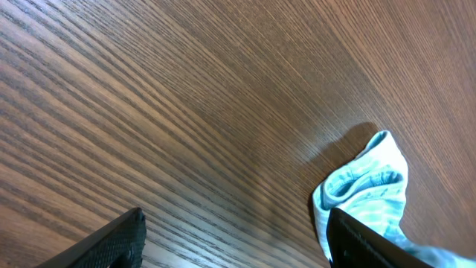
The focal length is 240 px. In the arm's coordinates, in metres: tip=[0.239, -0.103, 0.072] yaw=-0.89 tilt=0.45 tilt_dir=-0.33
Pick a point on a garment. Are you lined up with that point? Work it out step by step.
Garment: at (362, 189)
Going straight down, the gripper lands at: (191, 156)
Gap right in the image: about 0.161 m
Gap up in the image: about -0.048 m
Image right, in the arm's axes = (cos(yaw), sin(yaw)) = (cos(-0.89), sin(-0.89)) = (0.629, -0.777)
Image up, in the arm's axes = (-sin(yaw), cos(yaw)) = (0.777, 0.629)
Move = gap right * image right + gap up * image up = 0.161 * (0.629, -0.777) + (-0.048) * (0.777, 0.629) = (0.064, -0.155) m
Target = tip + move = (0.239, -0.103) + (0.064, -0.155) = (0.303, -0.258) m
Distance to move = sqrt(0.064^2 + (-0.155)^2) = 0.168 m
Lined up (within 0.02 m)? 0.168 >= 0.02, so no
